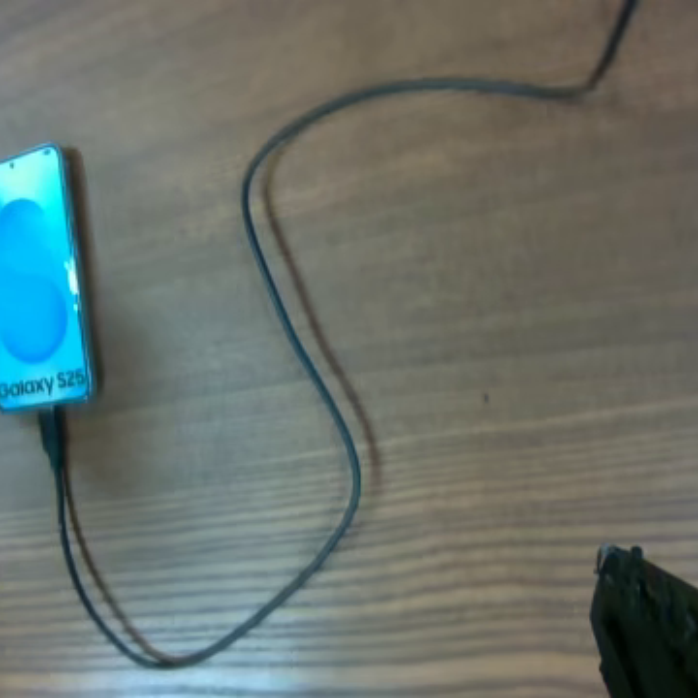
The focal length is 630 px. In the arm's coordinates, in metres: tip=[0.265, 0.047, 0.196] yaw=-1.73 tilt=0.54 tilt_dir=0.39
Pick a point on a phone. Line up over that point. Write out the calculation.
Phone: at (20, 187)
Going straight down, the gripper lands at: (427, 433)
Error right in the image ≈ -0.231 m
Error up in the image ≈ 0.133 m
Image right, in the arm's axes = (cos(yaw), sin(yaw)) = (cos(-1.73), sin(-1.73)) = (-0.159, -0.987)
Image up, in the arm's axes = (-sin(yaw), cos(yaw)) = (0.987, -0.159)
Move = error right · image right + error up · image up = -0.231 · (-0.159, -0.987) + 0.133 · (0.987, -0.159) = (0.168, 0.207) m
New position = tip + move = (0.265, 0.047) + (0.168, 0.207) = (0.433, 0.254) m
Distance to move = √(0.168² + 0.207²) = 0.267 m
Already lined up (within 0.02 m)? 0.267 ≥ 0.02, so no
